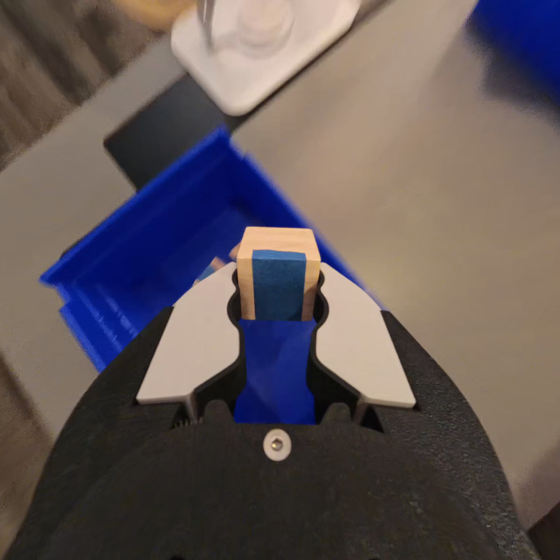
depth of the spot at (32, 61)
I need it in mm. 1220 mm
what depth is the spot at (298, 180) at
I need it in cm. 31 cm
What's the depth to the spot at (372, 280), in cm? 29 cm
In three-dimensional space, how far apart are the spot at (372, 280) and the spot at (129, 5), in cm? 33 cm
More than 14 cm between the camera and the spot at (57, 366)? yes
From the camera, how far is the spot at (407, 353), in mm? 75 mm
